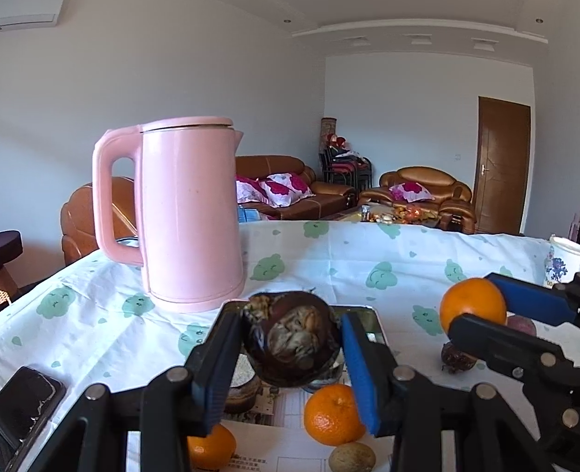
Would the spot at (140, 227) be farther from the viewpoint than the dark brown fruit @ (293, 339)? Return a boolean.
true
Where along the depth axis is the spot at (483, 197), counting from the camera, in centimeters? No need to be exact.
351
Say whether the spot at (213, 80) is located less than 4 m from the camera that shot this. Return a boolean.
true
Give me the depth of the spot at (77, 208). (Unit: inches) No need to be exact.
51
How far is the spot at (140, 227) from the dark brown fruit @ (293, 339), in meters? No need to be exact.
0.28
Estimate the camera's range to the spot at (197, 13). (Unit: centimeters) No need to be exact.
221
